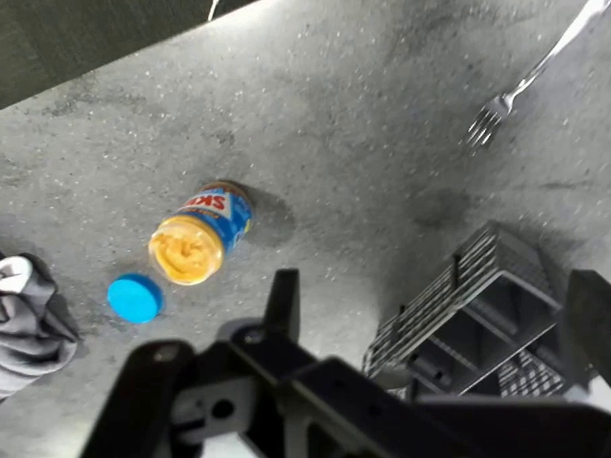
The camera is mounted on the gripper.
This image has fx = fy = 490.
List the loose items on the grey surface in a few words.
Open jar, blue lid, fork, grey cloth, dark basket
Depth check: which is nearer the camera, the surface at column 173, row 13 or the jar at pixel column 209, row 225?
The jar at pixel column 209, row 225.
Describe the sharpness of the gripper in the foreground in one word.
Blurry
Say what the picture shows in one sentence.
A black gripper is over a grey surface holding an open jar of a tan spread, a blue lid, a metal fork, a grey cloth and a dark slotted basket.
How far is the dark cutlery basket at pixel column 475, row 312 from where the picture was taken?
0.496m.
